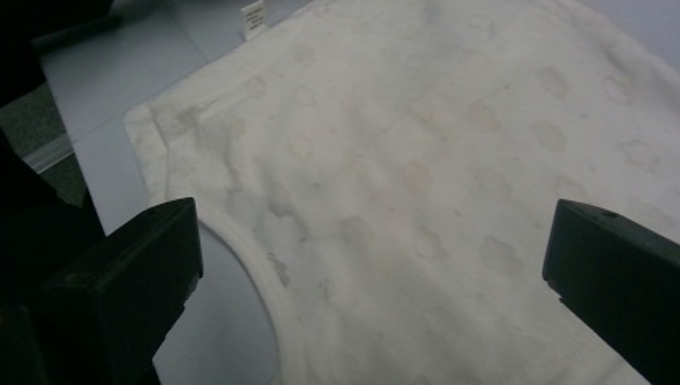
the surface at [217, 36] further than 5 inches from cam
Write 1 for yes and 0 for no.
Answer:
1
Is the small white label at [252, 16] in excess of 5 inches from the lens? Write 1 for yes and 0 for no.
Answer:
1
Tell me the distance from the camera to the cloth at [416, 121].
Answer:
~7.6 inches
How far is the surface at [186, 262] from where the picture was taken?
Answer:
~3.2 inches
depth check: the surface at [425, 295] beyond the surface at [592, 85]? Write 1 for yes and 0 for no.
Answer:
0
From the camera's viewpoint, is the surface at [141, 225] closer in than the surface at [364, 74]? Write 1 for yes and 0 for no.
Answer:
1
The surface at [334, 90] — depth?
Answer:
~8.4 inches
